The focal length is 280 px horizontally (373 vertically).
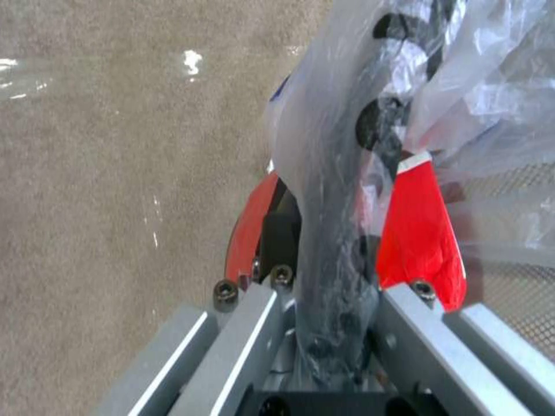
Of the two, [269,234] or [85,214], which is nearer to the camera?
[269,234]

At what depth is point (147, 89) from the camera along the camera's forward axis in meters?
0.45

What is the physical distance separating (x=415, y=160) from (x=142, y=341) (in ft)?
1.31

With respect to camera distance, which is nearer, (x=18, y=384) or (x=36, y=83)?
(x=18, y=384)

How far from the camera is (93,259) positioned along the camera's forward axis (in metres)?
0.40

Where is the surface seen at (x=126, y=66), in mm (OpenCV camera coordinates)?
(-236, -168, 444)

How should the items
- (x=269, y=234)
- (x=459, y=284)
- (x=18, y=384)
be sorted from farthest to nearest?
1. (x=18, y=384)
2. (x=459, y=284)
3. (x=269, y=234)

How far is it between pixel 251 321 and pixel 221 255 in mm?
391

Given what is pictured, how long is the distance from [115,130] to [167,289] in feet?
0.65

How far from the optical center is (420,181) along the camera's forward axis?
18.0 cm

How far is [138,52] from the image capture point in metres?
0.45

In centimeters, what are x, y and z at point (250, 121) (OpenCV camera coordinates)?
(-4.6, -11.5, 50.2)

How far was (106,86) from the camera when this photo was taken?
0.43m

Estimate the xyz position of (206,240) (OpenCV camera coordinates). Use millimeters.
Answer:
(-113, 40, 453)

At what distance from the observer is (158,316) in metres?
0.42

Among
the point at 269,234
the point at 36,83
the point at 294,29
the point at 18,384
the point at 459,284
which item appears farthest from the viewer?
the point at 294,29

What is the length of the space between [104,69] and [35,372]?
0.33 meters

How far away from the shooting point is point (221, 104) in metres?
0.49

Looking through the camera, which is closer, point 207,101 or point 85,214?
point 85,214

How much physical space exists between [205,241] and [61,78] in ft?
0.91

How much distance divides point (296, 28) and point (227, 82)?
174mm

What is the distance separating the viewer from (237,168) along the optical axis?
1.591 ft

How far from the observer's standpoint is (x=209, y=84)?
0.49m
